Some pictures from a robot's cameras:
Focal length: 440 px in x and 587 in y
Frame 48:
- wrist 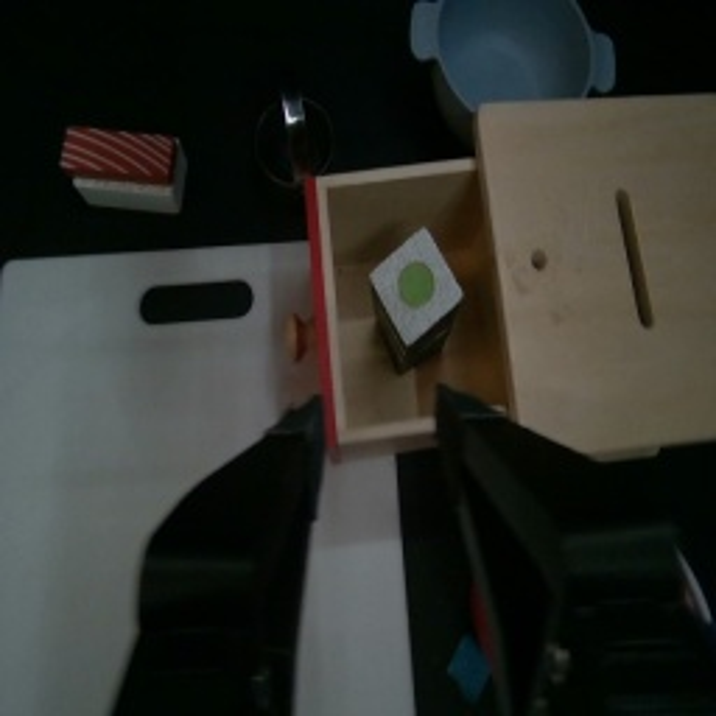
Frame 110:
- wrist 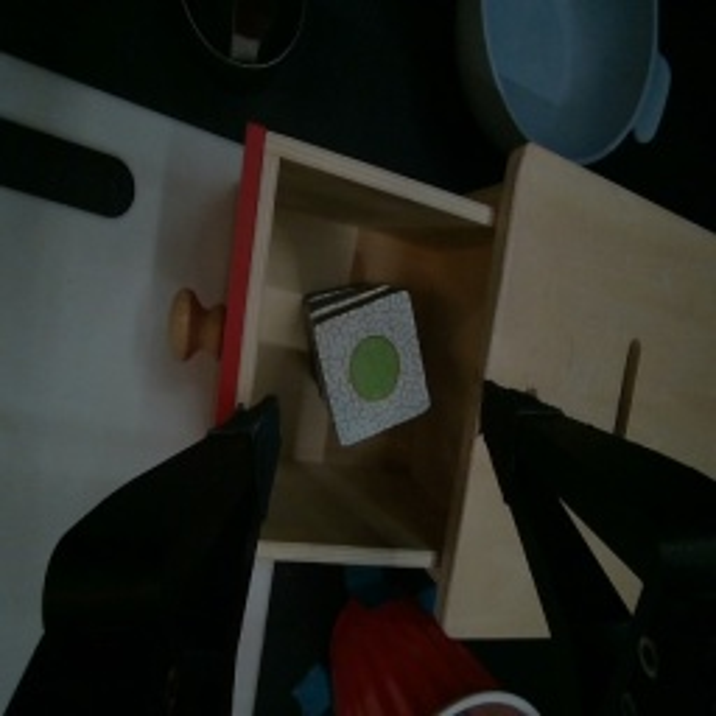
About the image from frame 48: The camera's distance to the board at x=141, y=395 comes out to 31.3 centimeters.
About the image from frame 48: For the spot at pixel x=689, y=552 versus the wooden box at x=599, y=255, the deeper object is the spot at pixel x=689, y=552.
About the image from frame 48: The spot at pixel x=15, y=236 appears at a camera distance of 33.0 centimeters.
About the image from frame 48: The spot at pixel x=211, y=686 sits 6.5 centimeters from the camera.
